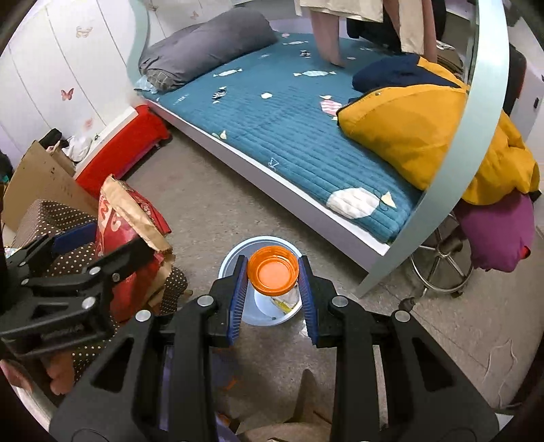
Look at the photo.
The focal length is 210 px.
the teal quilt @ <289, 129> z-depth = 21.4 inches.
estimated depth of the point at <353, 210> = 14.9 inches.
nearer of the point at <267, 49> and the point at <372, 159> = The point at <372, 159>.
